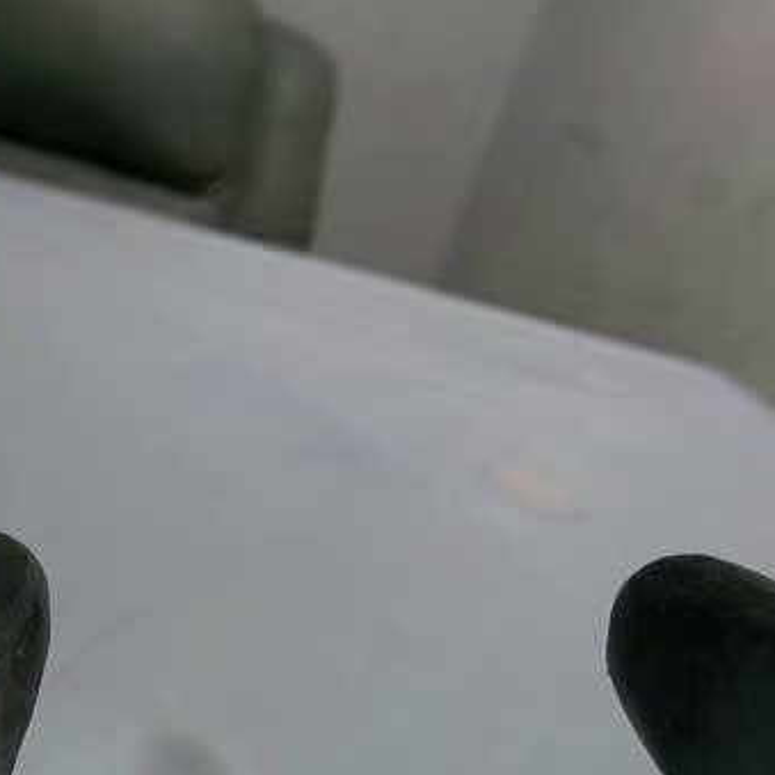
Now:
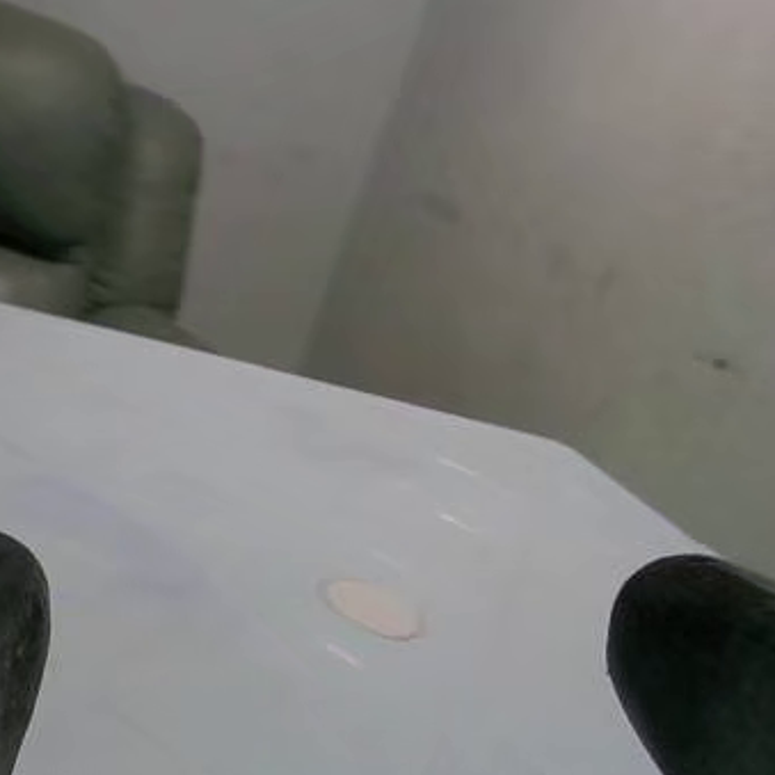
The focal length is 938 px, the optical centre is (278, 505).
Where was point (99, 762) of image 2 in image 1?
[316, 580]
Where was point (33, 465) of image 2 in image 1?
[220, 355]
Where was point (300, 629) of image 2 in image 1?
[471, 501]
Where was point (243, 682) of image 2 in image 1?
[427, 535]
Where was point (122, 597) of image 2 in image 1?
[314, 463]
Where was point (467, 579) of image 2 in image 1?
[619, 475]
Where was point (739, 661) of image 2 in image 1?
on the gripper
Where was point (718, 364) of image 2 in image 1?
out of view
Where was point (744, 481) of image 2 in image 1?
out of view
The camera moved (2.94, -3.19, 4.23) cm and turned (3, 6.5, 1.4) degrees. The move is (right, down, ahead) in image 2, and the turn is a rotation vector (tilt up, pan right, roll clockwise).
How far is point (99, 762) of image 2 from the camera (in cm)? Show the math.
Same point in image 1: (316, 580)
Lens distortion: small
Without the rotation = (316, 580) rotated by (-3, -6.5, -1.4) degrees = (212, 630)
Shift in y = 630 - 762 = -132 px
Pixels from centre = 630 - 505 = 125 px
Depth = (focal length * move down - pixels from centre * move ahead) / shift = (938 * (-3.19) - 125 * 4.23) / (-132) = (-2992.22 - 528.75) / (-132) = -3520.97 / (-132) = 26.7 cm
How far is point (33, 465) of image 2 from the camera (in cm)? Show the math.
Same point in image 1: (220, 355)
Lens distortion: small
Without the rotation = (220, 355) rotated by (-3, -6.5, -1.4) degrees = (110, 406)
Shift in x = 110 - 33 = 77 px
Pixels from centre = 110 - 278 = -168 px
Depth = (focal length * move right - pixels from centre * move ahead) / shift = (938 * 2.94 - (-168) * 4.23) / 77 = (2757.72 - (-710.64)) / 77 = 3468.36 / 77 = 45.0 cm
